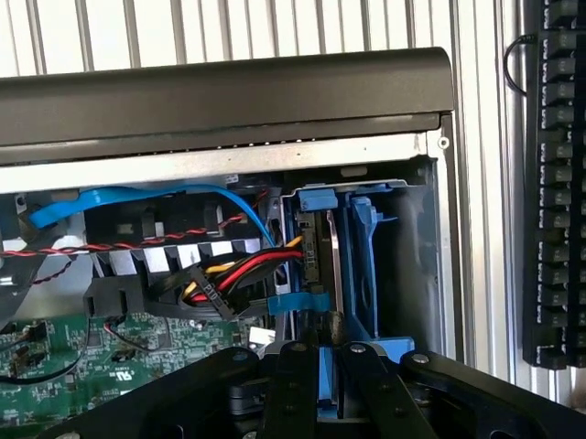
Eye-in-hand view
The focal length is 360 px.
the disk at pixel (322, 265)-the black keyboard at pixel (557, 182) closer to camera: the disk
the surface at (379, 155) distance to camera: 15.1 centimetres
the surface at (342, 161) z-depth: 15.1 centimetres
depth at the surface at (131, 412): 7.6 centimetres
